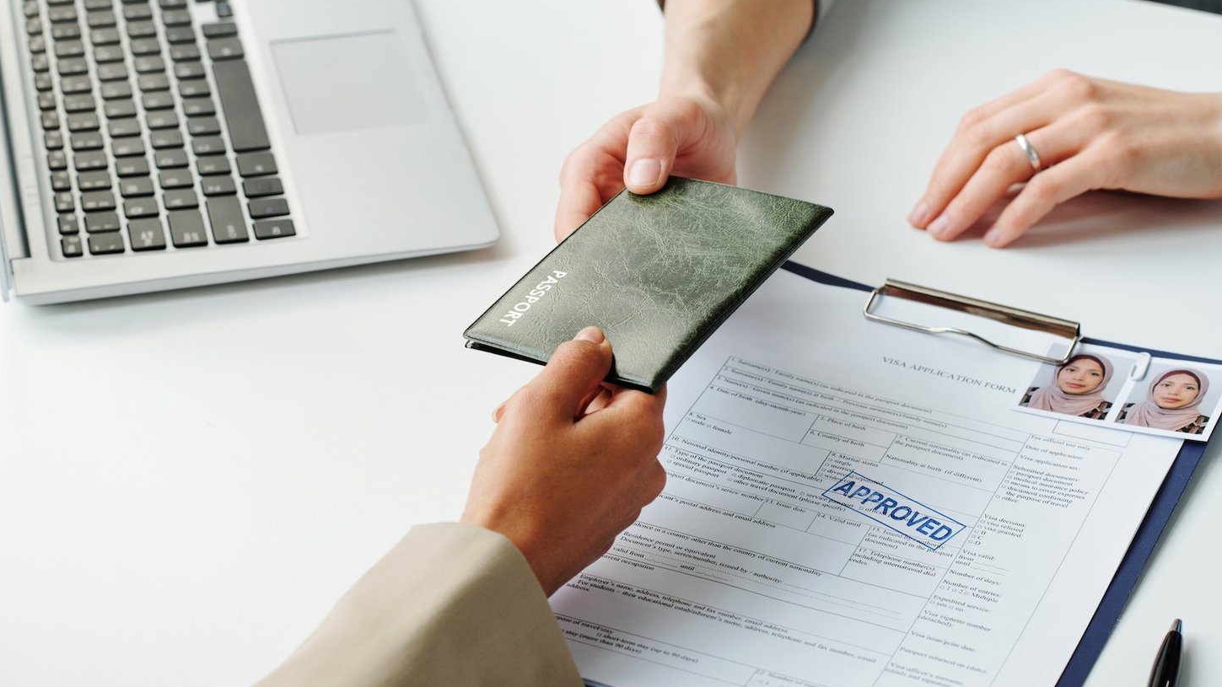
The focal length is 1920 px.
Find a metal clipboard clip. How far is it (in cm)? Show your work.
Location: (981, 312)
Opposite edges: (870, 296), (1080, 339)
Span in pixels = sqrt((1080 - 870)**2 + (339 - 296)**2) = 214 px
True span ~ 8.9 cm
Depth = focal length * true span / span in pixels = 1920 * 8.9 / 214 = 79.9 cm
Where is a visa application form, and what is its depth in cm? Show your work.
Location: (864, 541)
Opposite edges: (551, 600), (1156, 487)
Span in pixels = sqrt((1156 - 551)**2 + (600 - 487)**2) = 615 px
True span ~ 22.1 cm
Depth = focal length * true span / span in pixels = 1920 * 22.1 / 615 = 69.0 cm
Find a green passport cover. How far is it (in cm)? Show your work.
Location: (650, 276)
Opposite edges: (470, 346), (831, 209)
Span in pixels = sqrt((831 - 470)**2 + (346 - 209)**2) = 386 px
True span ~ 14.6 cm
Depth = focal length * true span / span in pixels = 1920 * 14.6 / 386 = 72.6 cm
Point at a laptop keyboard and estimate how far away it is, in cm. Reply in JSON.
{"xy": [149, 116], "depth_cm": 88.9}
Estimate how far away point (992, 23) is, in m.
0.989
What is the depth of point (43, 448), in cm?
75.1
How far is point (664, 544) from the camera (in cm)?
69.7
